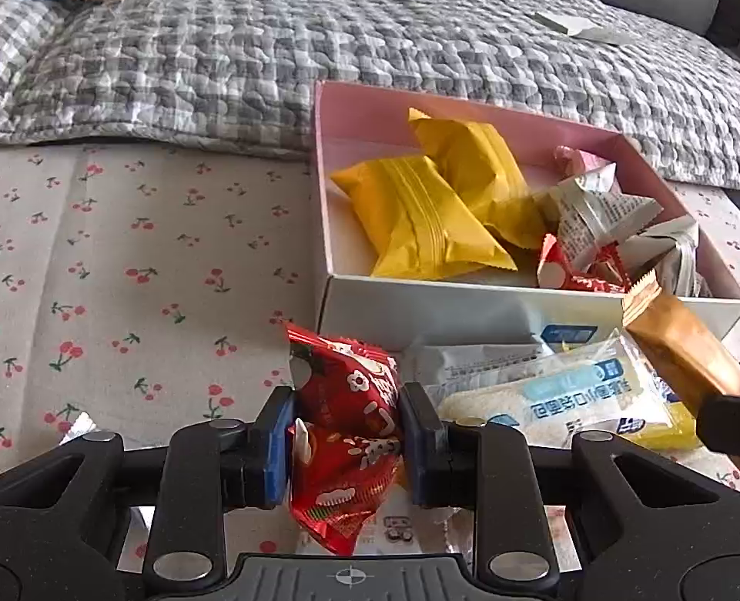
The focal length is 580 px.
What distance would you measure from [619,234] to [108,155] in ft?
1.119

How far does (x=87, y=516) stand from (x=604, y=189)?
0.335 metres

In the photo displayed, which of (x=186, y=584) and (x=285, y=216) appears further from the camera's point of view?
(x=285, y=216)

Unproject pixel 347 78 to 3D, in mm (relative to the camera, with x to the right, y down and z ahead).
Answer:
(-16, -168, 414)

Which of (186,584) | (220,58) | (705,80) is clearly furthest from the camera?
(705,80)

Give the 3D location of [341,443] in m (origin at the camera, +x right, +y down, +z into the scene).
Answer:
(-0.007, 0.035, 0.137)

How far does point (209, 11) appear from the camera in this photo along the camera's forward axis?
0.447m

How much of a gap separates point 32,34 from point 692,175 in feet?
2.152

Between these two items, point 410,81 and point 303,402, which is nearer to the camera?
point 303,402

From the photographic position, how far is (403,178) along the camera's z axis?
304mm

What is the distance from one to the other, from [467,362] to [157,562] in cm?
20.7

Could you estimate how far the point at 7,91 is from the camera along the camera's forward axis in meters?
0.373

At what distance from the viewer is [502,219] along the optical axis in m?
0.327

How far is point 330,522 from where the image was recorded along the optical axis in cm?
13.7

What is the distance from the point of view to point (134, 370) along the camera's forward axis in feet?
0.821

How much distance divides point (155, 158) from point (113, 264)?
0.112m

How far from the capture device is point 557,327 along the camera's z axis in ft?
0.910

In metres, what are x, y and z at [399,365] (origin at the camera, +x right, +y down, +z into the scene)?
(0.014, 0.031, 0.270)

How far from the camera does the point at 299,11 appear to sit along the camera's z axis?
0.473 meters

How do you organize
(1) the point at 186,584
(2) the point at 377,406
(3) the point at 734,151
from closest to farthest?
1. (1) the point at 186,584
2. (2) the point at 377,406
3. (3) the point at 734,151

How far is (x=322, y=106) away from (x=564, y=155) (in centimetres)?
19.4

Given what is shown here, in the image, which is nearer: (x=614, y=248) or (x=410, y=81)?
(x=614, y=248)

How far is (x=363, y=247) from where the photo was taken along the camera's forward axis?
0.328 m
